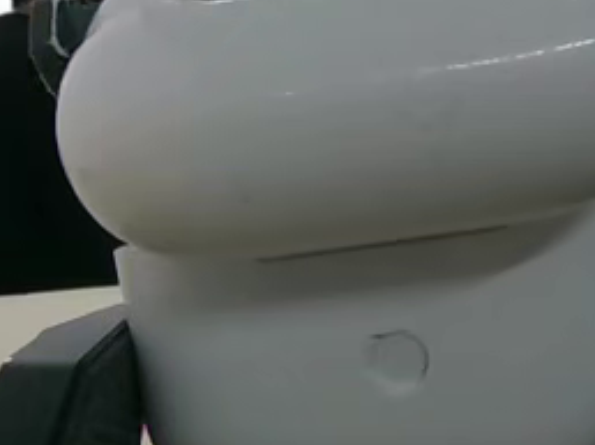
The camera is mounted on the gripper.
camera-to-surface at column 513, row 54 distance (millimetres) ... 71
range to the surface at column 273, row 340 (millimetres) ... 83
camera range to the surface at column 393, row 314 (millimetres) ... 82
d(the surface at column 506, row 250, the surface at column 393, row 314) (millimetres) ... 12
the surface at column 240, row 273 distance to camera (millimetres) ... 82
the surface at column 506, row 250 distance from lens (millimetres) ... 80
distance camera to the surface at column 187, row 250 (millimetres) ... 79
